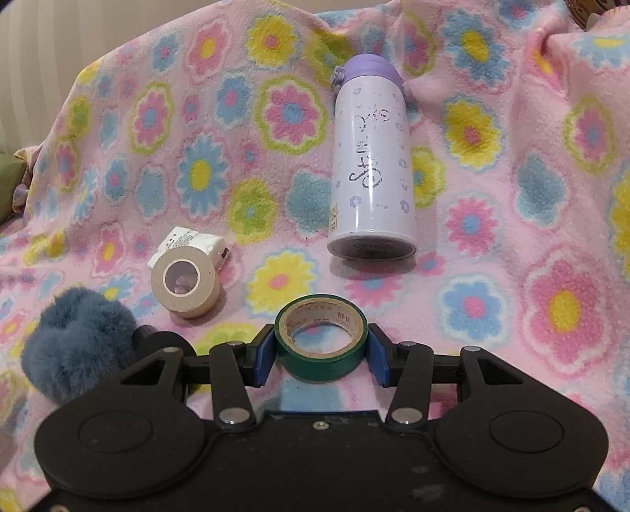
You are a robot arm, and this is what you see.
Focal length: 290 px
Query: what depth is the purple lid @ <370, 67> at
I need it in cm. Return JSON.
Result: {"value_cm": 21.7}
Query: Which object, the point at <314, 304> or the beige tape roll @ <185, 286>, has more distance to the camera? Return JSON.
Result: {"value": "beige tape roll @ <185, 286>"}
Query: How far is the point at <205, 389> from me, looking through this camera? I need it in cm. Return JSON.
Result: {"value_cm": 13.3}
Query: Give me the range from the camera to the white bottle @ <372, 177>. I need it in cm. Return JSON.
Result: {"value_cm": 18.5}
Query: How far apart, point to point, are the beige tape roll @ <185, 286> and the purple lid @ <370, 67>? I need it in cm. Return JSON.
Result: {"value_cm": 23.4}
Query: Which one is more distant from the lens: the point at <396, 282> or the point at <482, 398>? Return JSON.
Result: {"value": "point at <396, 282>"}
